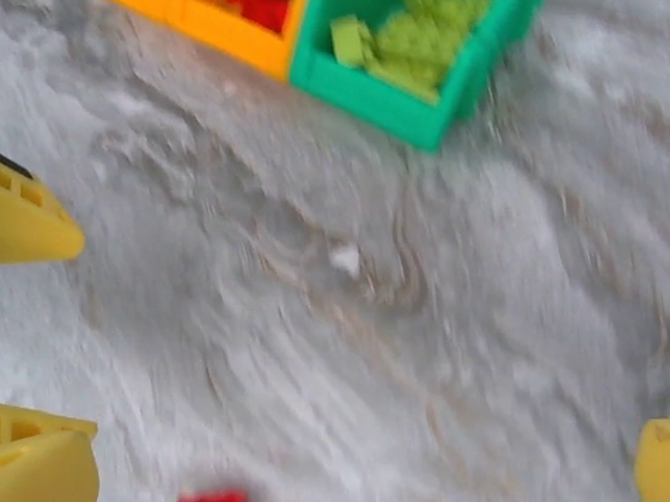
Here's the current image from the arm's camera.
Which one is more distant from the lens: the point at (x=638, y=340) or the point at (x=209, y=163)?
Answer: The point at (x=209, y=163) is the farther one.
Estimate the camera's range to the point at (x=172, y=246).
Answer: 37.8 cm or so.
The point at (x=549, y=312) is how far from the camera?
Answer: Maybe 32.7 cm.
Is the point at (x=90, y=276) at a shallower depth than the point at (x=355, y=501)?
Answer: no
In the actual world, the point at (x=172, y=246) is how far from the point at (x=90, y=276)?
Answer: My estimate is 5.7 cm.
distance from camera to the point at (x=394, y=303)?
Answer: Estimated at 34.1 cm.
